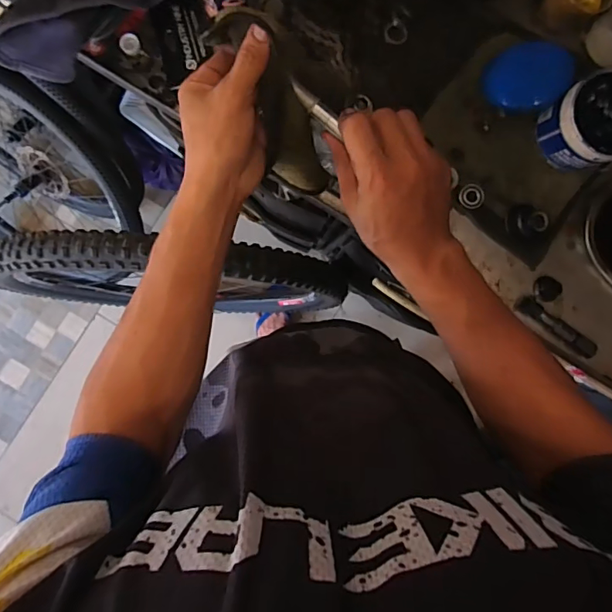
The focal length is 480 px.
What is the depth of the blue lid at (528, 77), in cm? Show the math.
Opposite edges: (481, 78), (574, 78)
Real size ≈ 11.7 cm
Size in the image = 574 - 481 = 93 px
Distance = focal length · real size / size in the image = 480 · 11.7 / 93 = 60.4 cm
